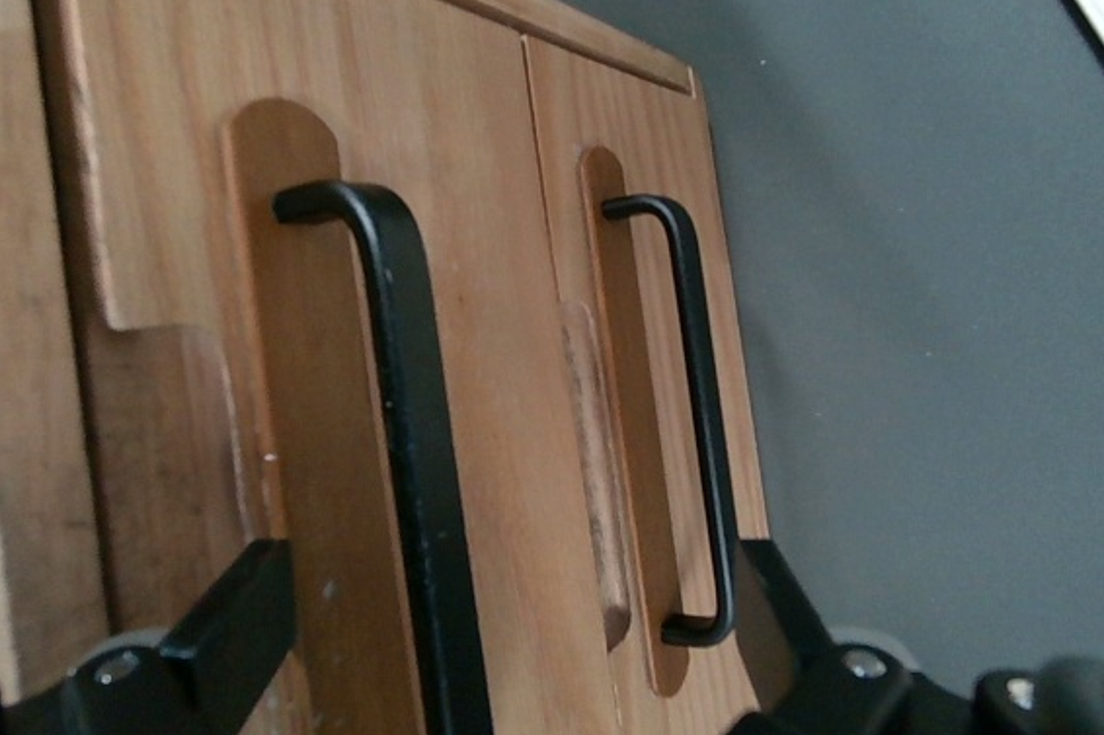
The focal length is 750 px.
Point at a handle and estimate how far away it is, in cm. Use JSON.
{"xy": [381, 225], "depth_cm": 15.1}
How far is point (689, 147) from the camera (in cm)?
36.8
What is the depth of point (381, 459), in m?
0.170
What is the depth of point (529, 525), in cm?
22.7
